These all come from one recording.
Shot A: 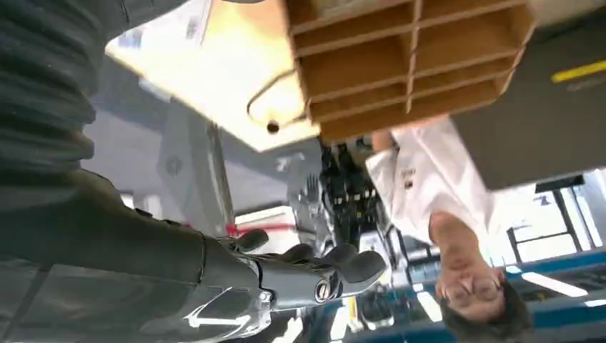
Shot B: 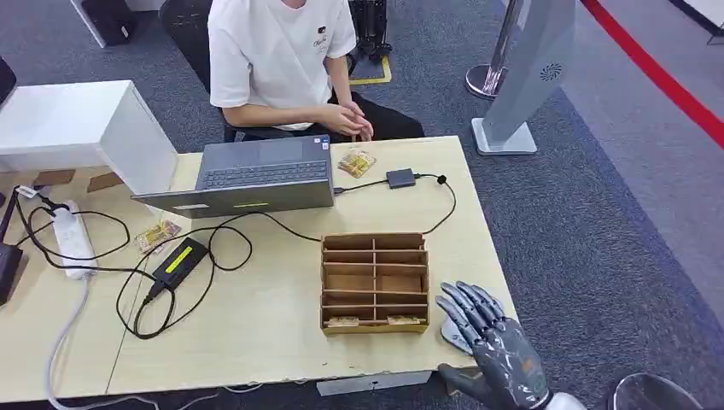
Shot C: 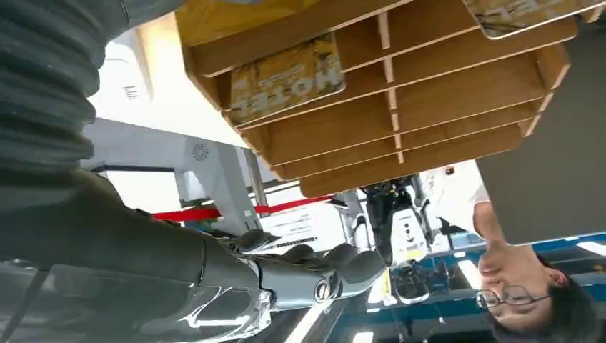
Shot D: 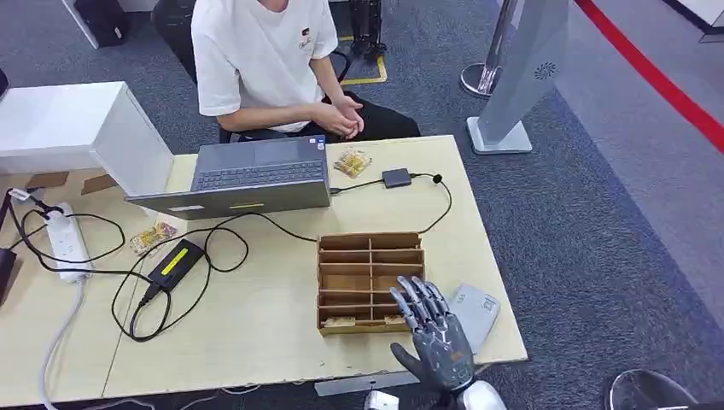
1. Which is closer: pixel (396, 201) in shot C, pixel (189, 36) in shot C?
Pixel (189, 36) in shot C.
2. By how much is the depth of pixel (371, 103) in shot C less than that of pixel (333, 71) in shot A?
5.8 cm.
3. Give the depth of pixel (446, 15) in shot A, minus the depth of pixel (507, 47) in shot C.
7.1 cm.
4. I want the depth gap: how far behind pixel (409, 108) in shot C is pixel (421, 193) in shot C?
About 206.5 cm.
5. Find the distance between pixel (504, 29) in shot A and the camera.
About 28.1 cm.
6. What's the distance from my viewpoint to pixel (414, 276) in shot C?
About 219.3 cm.
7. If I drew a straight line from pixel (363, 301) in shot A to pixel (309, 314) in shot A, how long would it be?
About 352.1 cm.
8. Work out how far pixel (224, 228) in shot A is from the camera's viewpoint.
About 158.6 cm.
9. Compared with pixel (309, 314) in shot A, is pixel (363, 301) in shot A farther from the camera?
No.
